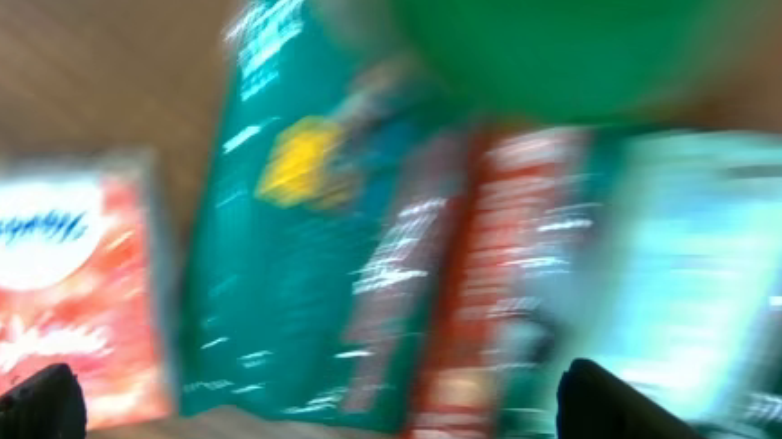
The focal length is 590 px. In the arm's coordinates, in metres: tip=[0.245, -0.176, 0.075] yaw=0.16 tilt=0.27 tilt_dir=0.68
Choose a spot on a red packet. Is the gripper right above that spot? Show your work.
Red packet: at (37, 232)
Spot straight below the gripper: (256, 220)
Error right in the image ~ -0.056 m
Error up in the image ~ 0.007 m (as if seen from straight overhead; perspective puts the point's pixel below the landing spot)
Image right, in the arm's axes = (cos(yaw), sin(yaw)) = (cos(0.16), sin(0.16)) = (0.987, 0.159)
Image up, in the arm's axes = (-sin(yaw), cos(yaw)) = (-0.159, 0.987)
Move = error right * image right + error up * image up = -0.056 * (0.987, 0.159) + 0.007 * (-0.159, 0.987) = (-0.056, -0.002) m
Target = tip + move = (0.245, -0.176) + (-0.056, -0.002) = (0.189, -0.178) m
Length of the move = sqrt((-0.056)**2 + (-0.002)**2) = 0.056 m
Lined up (within 0.02 m)? 0.056 >= 0.02, so no
